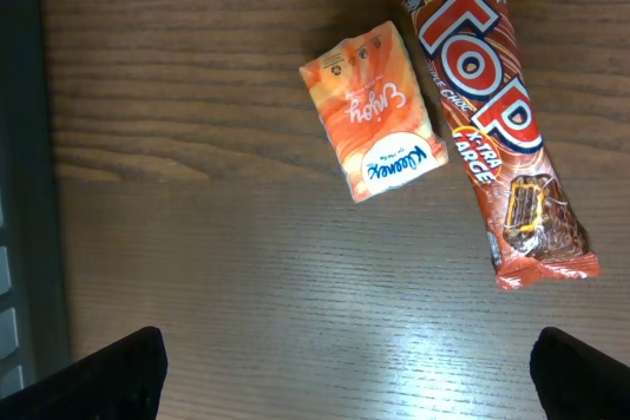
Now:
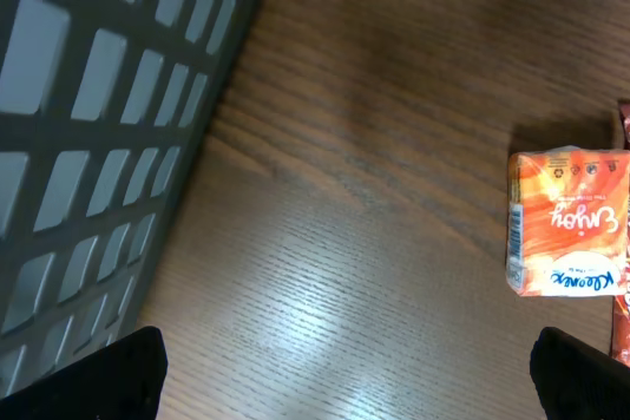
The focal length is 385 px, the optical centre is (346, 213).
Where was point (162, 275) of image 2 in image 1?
[74, 302]
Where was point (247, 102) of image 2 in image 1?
[74, 121]
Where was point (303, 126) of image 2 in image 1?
[127, 123]
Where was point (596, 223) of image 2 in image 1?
[385, 103]
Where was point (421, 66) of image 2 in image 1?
[200, 24]
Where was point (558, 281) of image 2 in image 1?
[376, 174]
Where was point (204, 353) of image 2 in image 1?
hidden
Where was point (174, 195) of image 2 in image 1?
[38, 227]
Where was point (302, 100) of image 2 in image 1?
[116, 100]
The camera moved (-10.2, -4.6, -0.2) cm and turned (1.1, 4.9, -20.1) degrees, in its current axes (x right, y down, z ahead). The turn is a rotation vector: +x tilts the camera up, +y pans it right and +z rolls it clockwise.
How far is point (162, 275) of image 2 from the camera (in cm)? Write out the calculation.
Match in image 1: (74, 302)
Lens distortion: small
With the camera's turn undone = (74, 302) rotated by (-1.1, -4.9, 20.1) degrees = (4, 204)
Disparity in x = 4 - 162 = -158 px
Pixels from centre = 4 - 346 = -342 px
Depth = (focal length × move right - pixels from centre × move ahead) / disparity = (385 × (-10.2) - (-342) × (-0.2)) / (-158) = (-3927 - 68.4) / (-158) = -3995.4 / (-158) = 25.3 cm
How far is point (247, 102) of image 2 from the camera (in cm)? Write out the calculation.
Match in image 1: (74, 121)
Lens distortion: small
With the camera's turn undone = (74, 121) rotated by (-1.1, -4.9, 20.1) degrees = (75, 25)
Disparity in x = 75 - 247 = -172 px
Pixels from centre = 75 - 346 = -271 px
Depth = (focal length × move right - pixels from centre × move ahead) / disparity = (385 × (-10.2) - (-271) × (-0.2)) / (-172) = (-3927 - 54.2) / (-172) = -3981.2 / (-172) = 23.1 cm
